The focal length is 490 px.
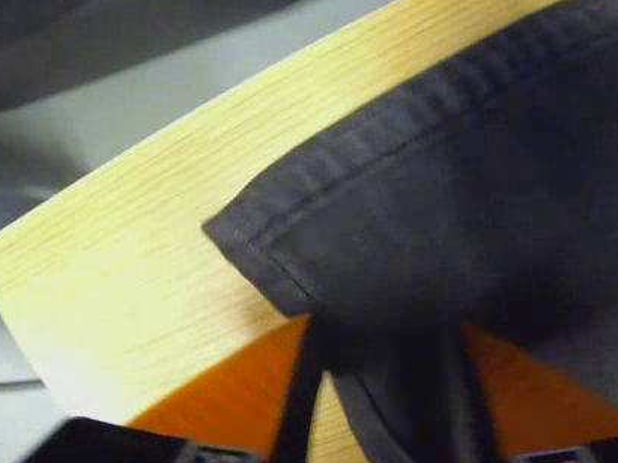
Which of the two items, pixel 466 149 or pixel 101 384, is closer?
pixel 466 149

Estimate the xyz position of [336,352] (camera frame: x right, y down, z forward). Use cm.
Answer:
(0.8, 4.6, 15.7)

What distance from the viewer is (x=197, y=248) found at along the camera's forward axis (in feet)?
0.525

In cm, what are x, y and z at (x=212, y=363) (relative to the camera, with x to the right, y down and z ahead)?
(-3.5, 5.5, 16.7)

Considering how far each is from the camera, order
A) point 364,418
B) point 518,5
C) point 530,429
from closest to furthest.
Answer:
point 530,429, point 518,5, point 364,418

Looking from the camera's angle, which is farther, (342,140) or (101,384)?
(101,384)

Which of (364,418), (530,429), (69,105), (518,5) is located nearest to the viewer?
(530,429)

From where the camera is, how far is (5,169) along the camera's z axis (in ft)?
3.100

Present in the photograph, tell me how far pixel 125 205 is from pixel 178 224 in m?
0.022

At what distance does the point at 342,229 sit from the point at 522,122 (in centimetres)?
6.8

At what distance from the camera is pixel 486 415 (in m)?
0.095

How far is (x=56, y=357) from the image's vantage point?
17.9cm

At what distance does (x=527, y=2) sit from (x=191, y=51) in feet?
2.680

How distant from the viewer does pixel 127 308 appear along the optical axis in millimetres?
169

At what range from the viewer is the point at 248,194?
152 millimetres

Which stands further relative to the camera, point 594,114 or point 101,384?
point 101,384

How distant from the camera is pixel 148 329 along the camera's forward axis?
0.554 feet

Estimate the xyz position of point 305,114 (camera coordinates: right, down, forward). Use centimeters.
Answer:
(-0.1, -4.1, 14.7)

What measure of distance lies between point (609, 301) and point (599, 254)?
0.020 meters

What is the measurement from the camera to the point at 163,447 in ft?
0.266

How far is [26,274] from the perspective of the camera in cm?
17.5

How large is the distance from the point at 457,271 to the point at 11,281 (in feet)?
0.576

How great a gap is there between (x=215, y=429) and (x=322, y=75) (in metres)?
0.118
